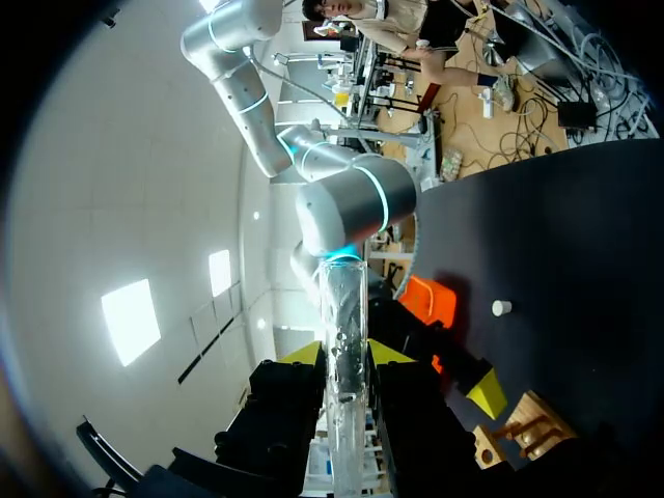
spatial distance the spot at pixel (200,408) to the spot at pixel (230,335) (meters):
1.43
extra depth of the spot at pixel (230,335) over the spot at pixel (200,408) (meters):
1.29
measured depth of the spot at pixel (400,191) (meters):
0.28
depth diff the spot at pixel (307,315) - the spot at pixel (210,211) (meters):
2.90
